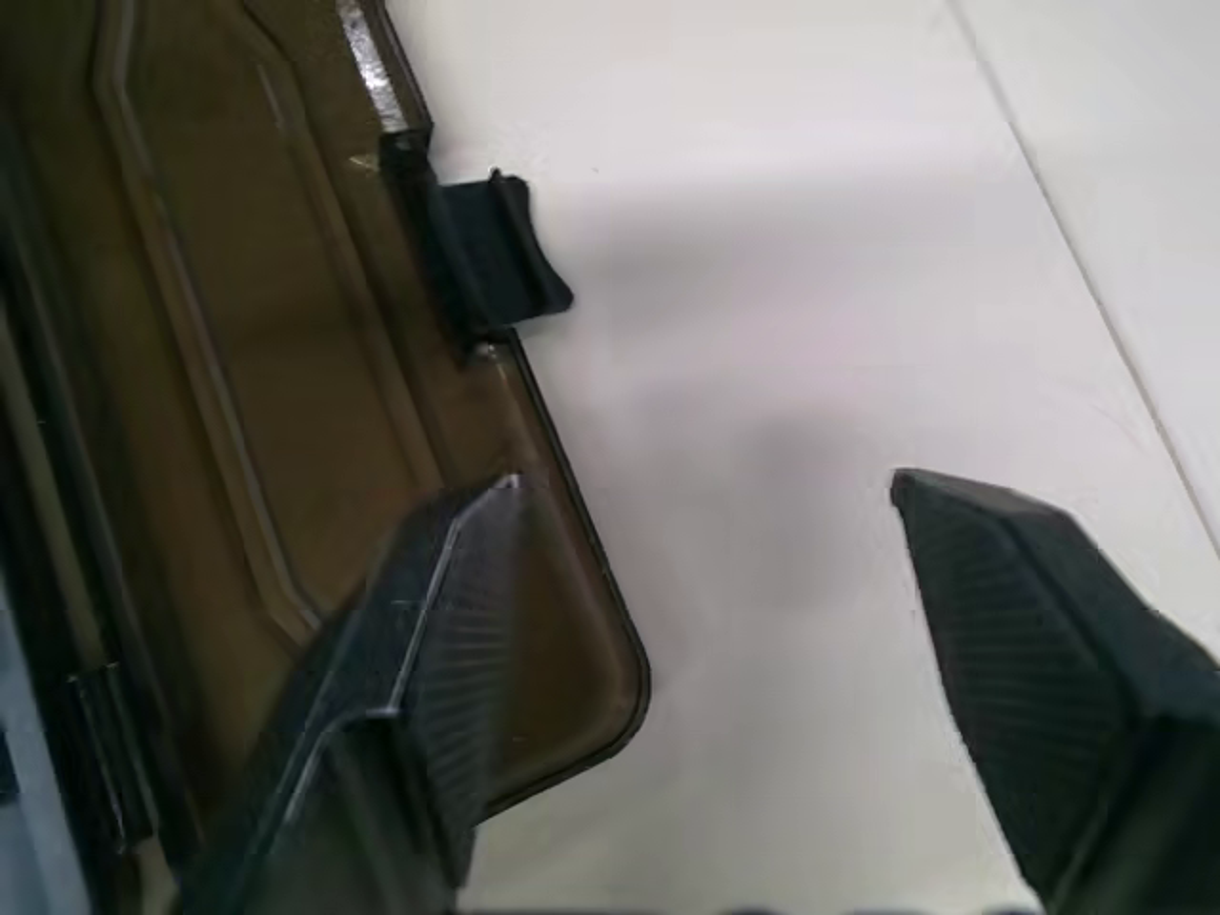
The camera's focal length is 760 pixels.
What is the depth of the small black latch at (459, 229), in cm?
15.7
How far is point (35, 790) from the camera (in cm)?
10.9
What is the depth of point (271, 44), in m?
0.154
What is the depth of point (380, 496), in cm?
13.1
